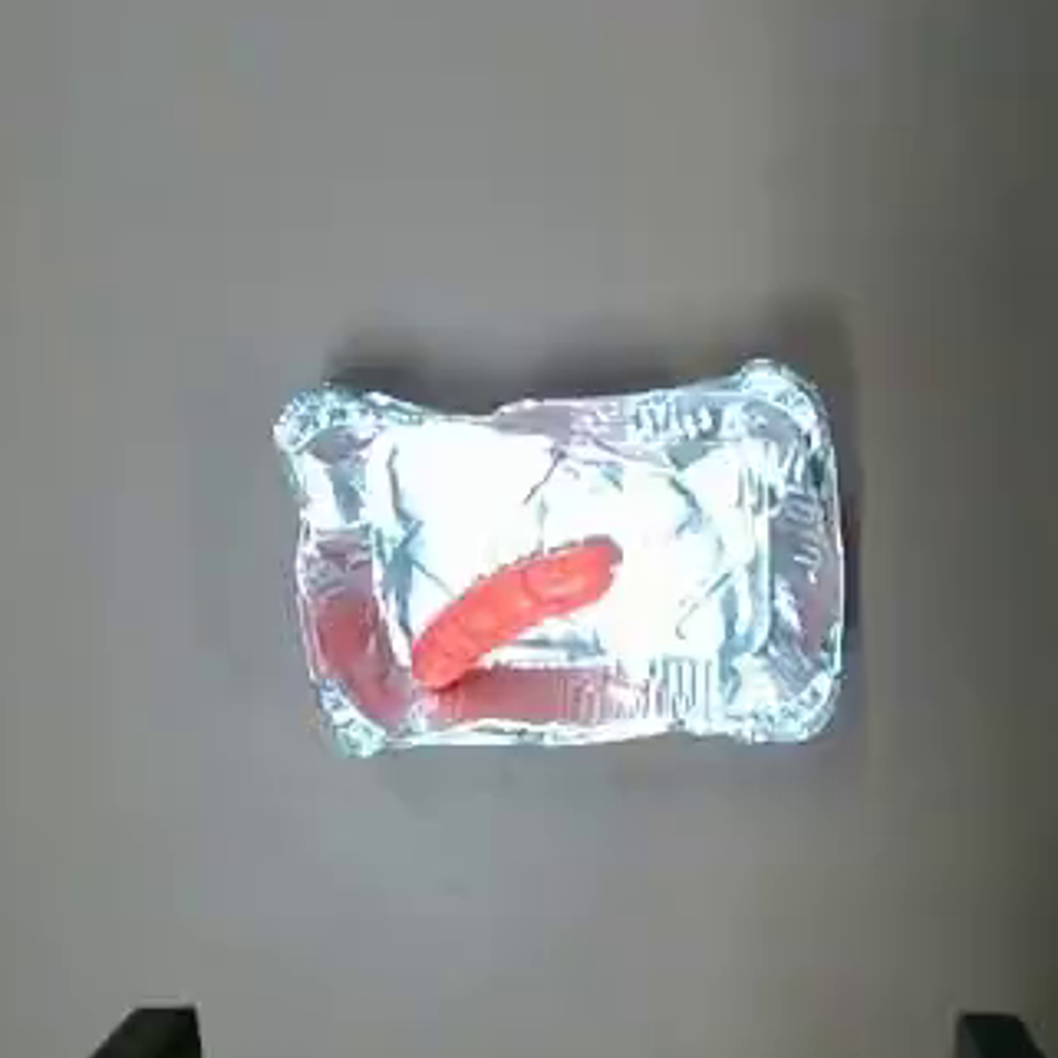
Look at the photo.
What would you say the width of the foil pan is?
A) 3 in B) 8 in C) 4 in D) 6 in
Answer:
D)
Please, the length of the foil pan?
A) 9 in B) 6 in
Answer:
A)
distance from camera to the foil pan?
A) 35 in B) 9 in C) 22 in D) 14 in
Answer:
C)
